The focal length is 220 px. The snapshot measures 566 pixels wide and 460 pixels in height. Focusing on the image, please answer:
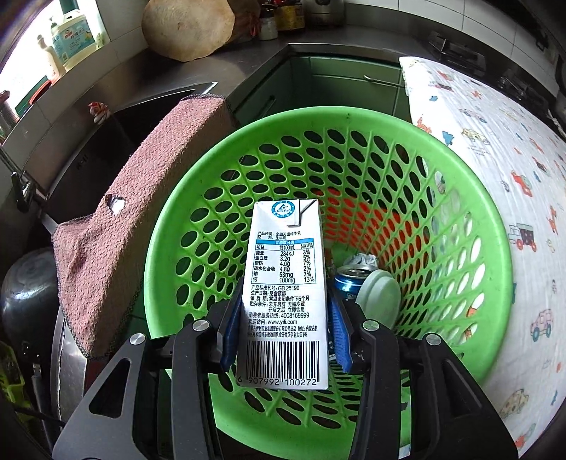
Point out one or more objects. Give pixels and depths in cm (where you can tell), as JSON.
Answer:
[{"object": "white milk carton", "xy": [285, 283], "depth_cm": 10.3}, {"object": "pink cloth", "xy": [142, 226], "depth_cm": 18.9}, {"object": "blue can", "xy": [348, 283], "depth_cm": 23.2}, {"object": "green basket", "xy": [488, 269]}, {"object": "pale round lid", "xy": [379, 295], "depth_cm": 20.9}]

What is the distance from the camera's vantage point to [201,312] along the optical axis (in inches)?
6.09

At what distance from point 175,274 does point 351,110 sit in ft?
0.677

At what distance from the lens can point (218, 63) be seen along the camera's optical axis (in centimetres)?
40.8

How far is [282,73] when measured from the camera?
46.1 cm

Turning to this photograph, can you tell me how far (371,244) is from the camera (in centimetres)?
30.6

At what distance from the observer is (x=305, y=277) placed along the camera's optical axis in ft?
0.342

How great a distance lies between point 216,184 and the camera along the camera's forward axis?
0.601ft

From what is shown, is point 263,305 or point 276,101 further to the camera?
point 276,101

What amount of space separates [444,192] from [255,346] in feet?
0.633

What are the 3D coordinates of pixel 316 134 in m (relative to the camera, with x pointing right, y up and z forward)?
(0.031, 0.094, 0.204)

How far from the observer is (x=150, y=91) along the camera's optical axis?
0.404 m

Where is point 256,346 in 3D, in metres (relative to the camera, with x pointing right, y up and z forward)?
(-0.013, -0.053, 0.088)

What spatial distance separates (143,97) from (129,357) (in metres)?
0.587

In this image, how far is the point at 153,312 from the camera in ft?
0.363

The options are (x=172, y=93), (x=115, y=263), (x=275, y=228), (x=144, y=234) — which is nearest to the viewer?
(x=275, y=228)

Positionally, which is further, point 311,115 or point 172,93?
point 172,93

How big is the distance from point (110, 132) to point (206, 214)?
1.732ft
